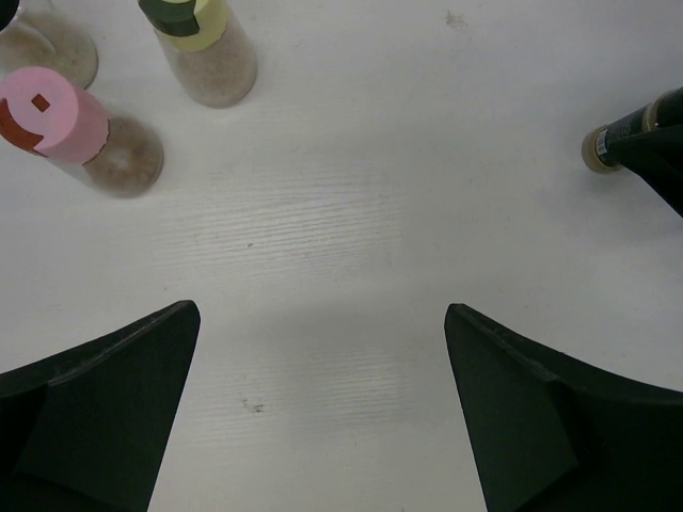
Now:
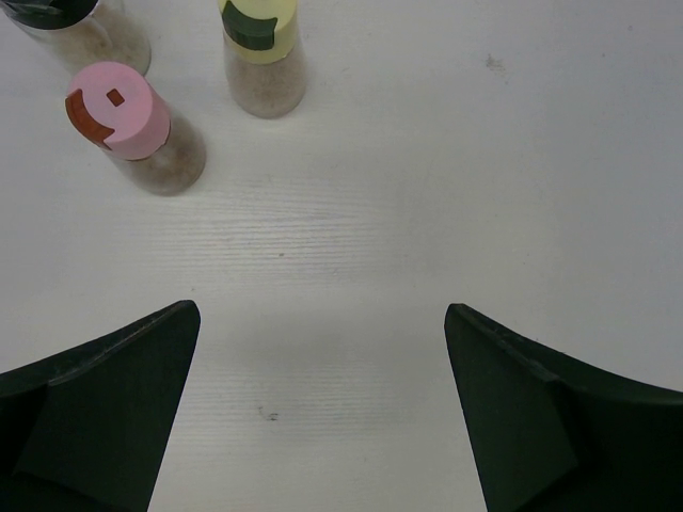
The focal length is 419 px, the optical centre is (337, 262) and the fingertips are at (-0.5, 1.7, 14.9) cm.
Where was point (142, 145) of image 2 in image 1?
[79, 149]
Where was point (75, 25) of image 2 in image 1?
[1, 32]
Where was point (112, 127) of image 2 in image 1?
[41, 133]
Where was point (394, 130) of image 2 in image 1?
[354, 105]
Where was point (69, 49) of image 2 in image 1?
[8, 59]
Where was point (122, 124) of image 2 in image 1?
[50, 129]
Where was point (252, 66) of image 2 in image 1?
[191, 55]
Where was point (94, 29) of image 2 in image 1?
[28, 35]
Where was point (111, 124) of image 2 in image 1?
[39, 131]
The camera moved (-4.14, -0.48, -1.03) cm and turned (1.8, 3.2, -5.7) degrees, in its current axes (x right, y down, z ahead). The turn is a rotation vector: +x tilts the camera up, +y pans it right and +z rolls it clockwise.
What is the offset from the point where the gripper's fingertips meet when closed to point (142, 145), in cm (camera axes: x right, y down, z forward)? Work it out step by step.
In image 1: (79, 149)
Lens distortion: small
With the camera's turn undone = (79, 149) rotated by (-1.8, -3.2, 5.7) degrees = (61, 132)
Disparity in x = 61 − 142 = -81 px
Pixels from centre = 61 − 337 = -276 px
Depth = (focal length × move right − pixels from centre × move ahead) / disparity = (419 × (-4.14) − (-276) × (-1.03)) / (-81) = (-1734.66 − 284.28) / (-81) = -2018.94 / (-81) = 24.9 cm
Right of the camera ≈ -11.7 cm
Down from the camera ≈ -7.0 cm
Offset = (right, down, depth) − fingertips = (-11.7, -7.0, 24.9) − (-0.5, 1.7, 14.9) = (-11.2, -8.7, 10.0) cm
Between the fingers? no
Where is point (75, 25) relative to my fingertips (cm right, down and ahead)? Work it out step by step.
In image 1: (1, 32)
Lens distortion: small
With the camera's turn undone = (1, 32) rotated by (-1.8, -3.2, 5.7) degrees = (-7, 5)
Disparity in x = -7 − 75 = -82 px
Pixels from centre = -7 − 337 = -344 px
Depth = (focal length × move right − pixels from centre × move ahead) / disparity = (419 × (-4.14) − (-344) × (-1.03)) / (-82) = (-1734.66 − 354.32) / (-82) = -2088.98 / (-82) = 25.5 cm
Right of the camera ≈ -16.3 cm
Down from the camera ≈ -14.8 cm
Offset = (right, down, depth) − fingertips = (-16.3, -14.8, 25.5) − (-0.5, 1.7, 14.9) = (-15.8, -16.5, 10.6) cm
Between the fingers? no
